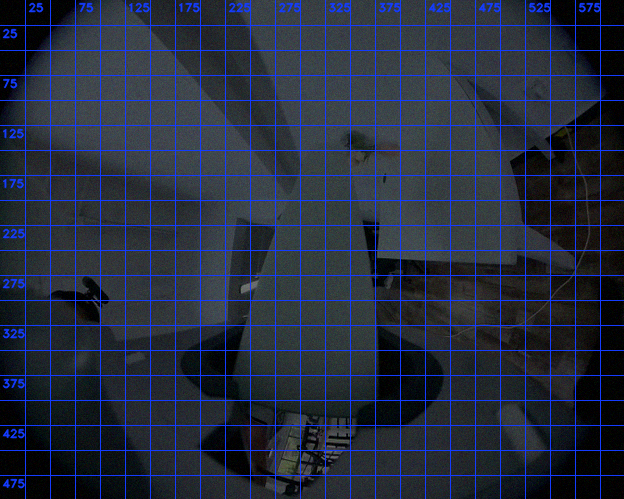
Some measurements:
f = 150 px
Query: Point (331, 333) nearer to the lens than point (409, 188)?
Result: yes
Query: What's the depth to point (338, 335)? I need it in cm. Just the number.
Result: 7.5
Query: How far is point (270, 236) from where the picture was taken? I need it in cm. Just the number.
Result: 434.6
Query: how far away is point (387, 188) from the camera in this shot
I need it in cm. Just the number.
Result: 82.0
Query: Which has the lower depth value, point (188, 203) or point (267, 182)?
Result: point (267, 182)
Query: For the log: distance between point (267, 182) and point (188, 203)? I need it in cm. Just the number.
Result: 157.9
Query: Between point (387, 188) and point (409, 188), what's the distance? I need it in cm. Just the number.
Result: 32.4
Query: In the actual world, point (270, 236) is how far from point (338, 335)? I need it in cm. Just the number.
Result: 446.5
